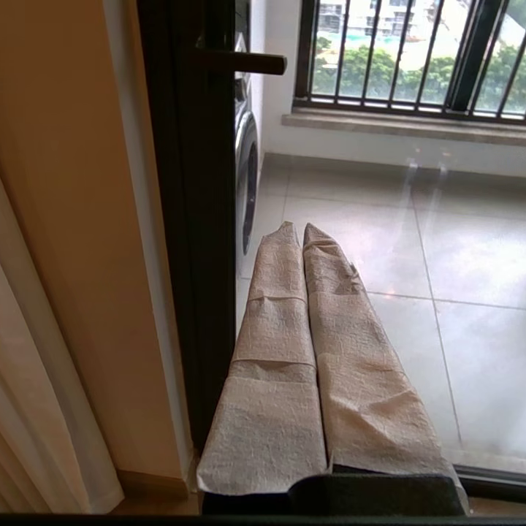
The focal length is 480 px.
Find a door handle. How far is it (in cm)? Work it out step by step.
Location: (244, 61)
Edges: (191, 58), (286, 65)
Span in the image = sqrt((286 - 191)^2 + (65 - 58)^2) = 95 px
Real span: about 10.1 cm
Distance from the camera = focal length * real span / span in the image = 480 * 10.1 / 95 = 51.0 cm
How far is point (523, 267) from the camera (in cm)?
176.7
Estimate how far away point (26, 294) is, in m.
0.67
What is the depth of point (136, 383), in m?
0.87
